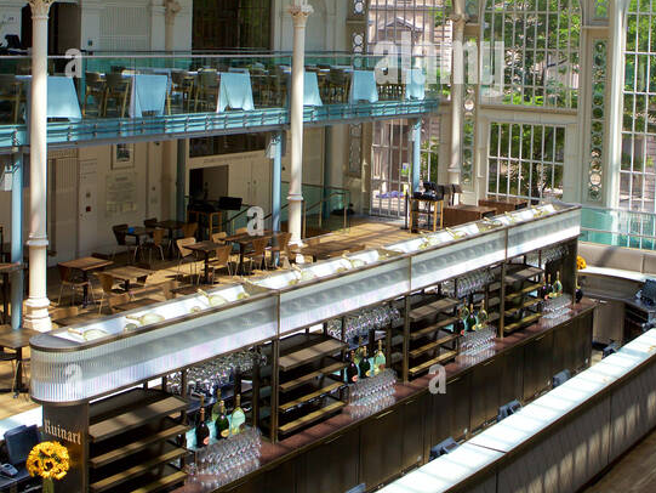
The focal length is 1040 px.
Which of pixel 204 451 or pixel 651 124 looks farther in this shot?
pixel 651 124

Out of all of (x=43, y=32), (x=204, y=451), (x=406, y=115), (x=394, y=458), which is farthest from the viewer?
(x=406, y=115)

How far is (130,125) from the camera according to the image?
67.4 ft

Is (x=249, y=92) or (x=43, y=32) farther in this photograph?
(x=249, y=92)

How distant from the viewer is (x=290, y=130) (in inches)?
908

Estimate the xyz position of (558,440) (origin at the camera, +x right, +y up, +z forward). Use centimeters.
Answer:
(247, -205, 1127)

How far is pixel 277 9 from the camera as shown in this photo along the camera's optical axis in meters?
29.4

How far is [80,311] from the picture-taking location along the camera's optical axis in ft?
63.7

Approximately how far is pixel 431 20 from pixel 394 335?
736 inches

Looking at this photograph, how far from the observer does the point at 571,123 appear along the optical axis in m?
27.1

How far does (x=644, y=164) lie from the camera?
2607 centimetres

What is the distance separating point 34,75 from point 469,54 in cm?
1457

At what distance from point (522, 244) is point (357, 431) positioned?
15.5ft

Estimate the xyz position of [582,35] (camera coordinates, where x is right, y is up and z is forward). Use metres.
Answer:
(6.71, 5.52, 26.64)

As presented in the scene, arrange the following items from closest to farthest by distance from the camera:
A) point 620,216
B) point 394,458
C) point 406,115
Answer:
point 394,458, point 620,216, point 406,115

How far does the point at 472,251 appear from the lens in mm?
14262

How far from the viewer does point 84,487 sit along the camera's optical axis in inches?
367

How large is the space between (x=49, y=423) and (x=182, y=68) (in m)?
14.1

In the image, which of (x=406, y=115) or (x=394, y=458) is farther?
(x=406, y=115)

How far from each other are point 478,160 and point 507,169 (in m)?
0.87

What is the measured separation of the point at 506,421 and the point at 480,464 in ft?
4.03

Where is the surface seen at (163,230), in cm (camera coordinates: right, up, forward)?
(-365, 41, 2407)

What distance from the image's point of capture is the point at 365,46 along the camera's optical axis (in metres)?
31.3
